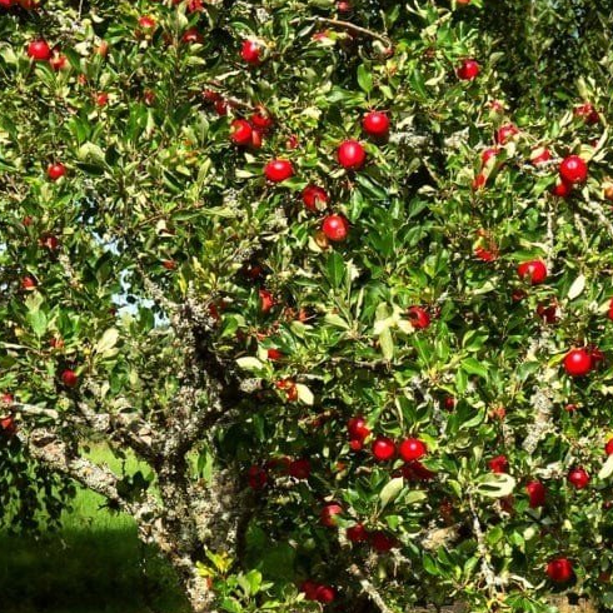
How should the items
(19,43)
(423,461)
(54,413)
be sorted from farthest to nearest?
1. (19,43)
2. (54,413)
3. (423,461)

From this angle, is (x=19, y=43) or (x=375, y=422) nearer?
(x=375, y=422)

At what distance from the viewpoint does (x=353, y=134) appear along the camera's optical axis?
16.3ft

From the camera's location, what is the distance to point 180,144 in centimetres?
481

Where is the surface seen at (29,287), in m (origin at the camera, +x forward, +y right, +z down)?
(5.61, -1.11, -0.08)

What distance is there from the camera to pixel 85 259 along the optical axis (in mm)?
5137

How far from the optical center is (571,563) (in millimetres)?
5305

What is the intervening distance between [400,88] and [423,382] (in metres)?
1.23

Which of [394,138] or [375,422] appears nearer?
[375,422]

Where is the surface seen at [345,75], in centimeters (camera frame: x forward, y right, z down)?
(665, 18, -108)

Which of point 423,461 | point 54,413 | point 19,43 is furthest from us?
point 19,43

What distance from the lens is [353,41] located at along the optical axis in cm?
682

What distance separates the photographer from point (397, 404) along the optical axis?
4404 mm

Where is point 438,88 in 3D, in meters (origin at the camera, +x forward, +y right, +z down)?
(5.50, 0.51, -0.85)

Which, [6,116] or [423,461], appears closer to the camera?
[423,461]

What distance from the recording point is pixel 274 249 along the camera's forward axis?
4.99 meters

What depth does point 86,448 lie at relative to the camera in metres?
5.91

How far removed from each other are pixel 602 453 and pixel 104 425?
1879 mm

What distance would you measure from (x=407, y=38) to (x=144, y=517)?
90.5 inches

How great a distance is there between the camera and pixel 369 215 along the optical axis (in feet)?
17.2

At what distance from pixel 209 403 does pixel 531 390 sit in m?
1.24

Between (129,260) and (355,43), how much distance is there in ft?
6.96

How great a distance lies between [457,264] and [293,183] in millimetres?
745
